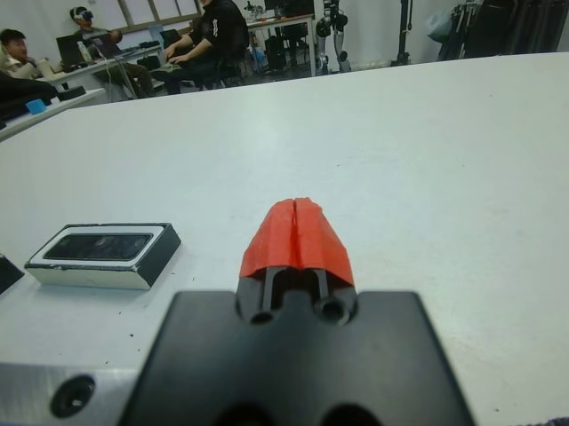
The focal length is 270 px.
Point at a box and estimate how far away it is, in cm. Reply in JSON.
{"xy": [90, 276], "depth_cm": 18.4}
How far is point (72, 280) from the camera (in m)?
0.192
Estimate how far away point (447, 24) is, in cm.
249.1
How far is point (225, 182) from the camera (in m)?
0.291
